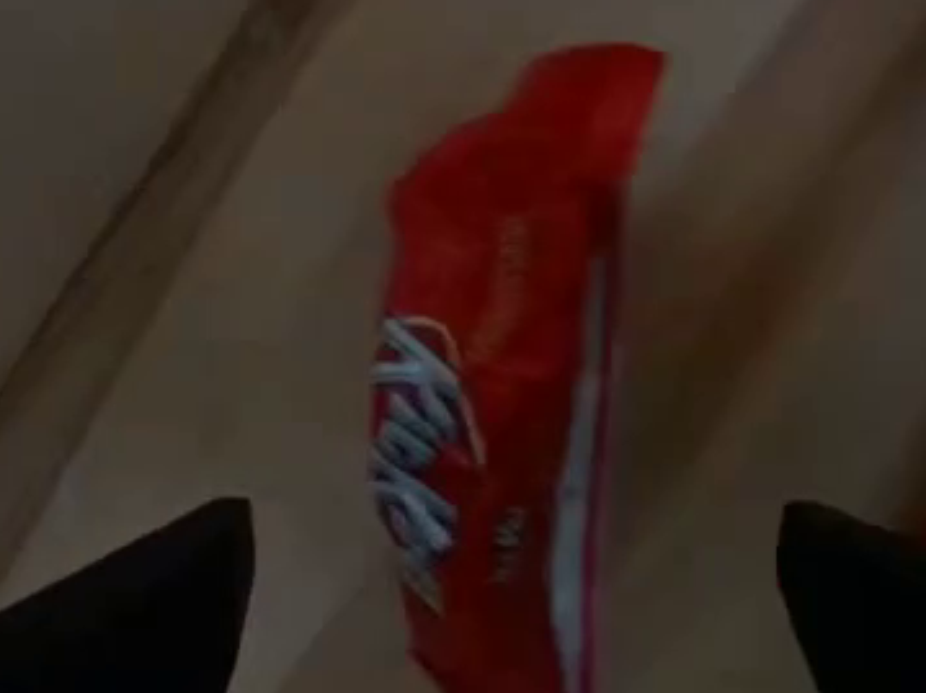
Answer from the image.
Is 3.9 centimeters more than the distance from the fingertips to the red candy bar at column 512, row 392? yes
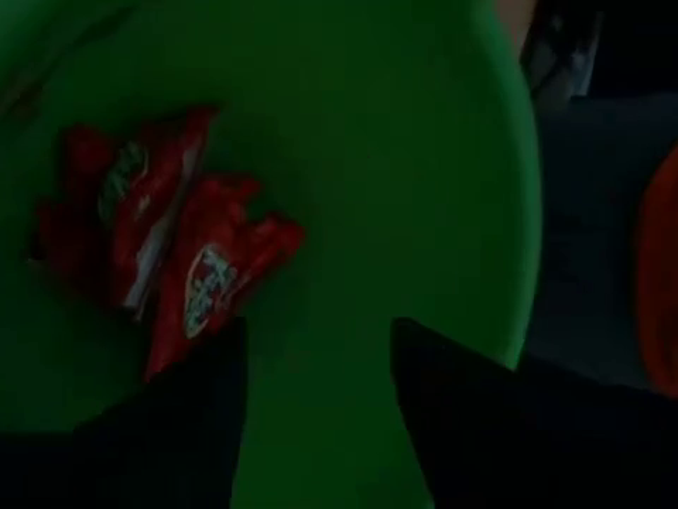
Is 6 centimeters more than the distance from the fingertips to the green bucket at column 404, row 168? no
